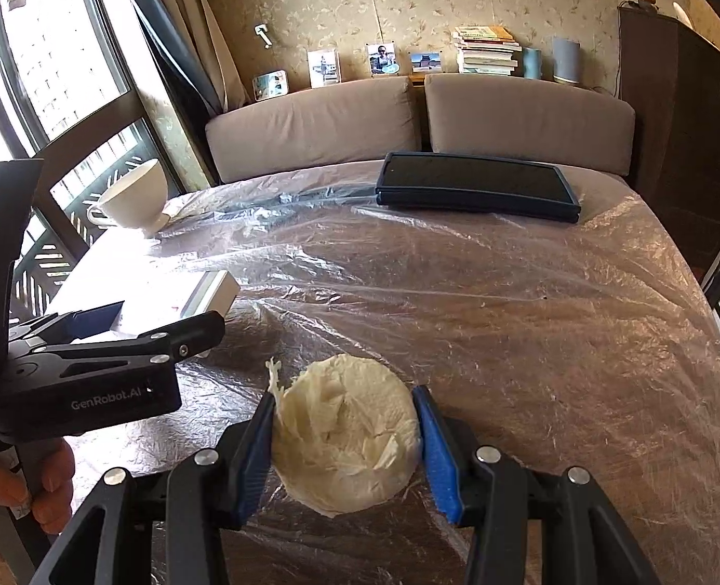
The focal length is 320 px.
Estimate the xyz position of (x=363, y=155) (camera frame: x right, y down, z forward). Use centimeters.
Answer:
(1.7, -55.8, 121.9)

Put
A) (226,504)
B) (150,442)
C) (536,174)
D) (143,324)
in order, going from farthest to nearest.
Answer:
1. (536,174)
2. (143,324)
3. (150,442)
4. (226,504)

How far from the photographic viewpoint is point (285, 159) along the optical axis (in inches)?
50.27

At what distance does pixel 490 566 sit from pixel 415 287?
149 mm

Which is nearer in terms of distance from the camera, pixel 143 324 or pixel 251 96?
pixel 143 324

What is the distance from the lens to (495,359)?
0.456 ft

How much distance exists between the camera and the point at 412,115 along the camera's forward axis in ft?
3.59

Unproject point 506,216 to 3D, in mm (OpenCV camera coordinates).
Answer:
(104, -55, 207)

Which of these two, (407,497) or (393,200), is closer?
(407,497)

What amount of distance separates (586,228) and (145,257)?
1.289 feet

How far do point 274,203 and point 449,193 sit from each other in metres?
0.15

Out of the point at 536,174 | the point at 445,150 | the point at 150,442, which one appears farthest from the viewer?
the point at 445,150

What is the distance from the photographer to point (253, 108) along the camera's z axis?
115.2 centimetres

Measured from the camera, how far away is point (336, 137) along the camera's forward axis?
1.18 metres

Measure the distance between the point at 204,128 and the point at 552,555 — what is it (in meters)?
1.61

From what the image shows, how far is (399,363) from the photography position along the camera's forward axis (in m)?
0.15

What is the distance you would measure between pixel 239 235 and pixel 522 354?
0.23 m

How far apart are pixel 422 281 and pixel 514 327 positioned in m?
0.06

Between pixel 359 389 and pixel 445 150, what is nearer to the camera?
pixel 359 389

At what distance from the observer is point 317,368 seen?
0.11m

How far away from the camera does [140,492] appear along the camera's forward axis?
0.179ft

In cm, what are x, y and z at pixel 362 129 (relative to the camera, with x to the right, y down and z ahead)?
(1.4, -64.7, 114.6)

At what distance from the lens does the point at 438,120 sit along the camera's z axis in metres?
1.07
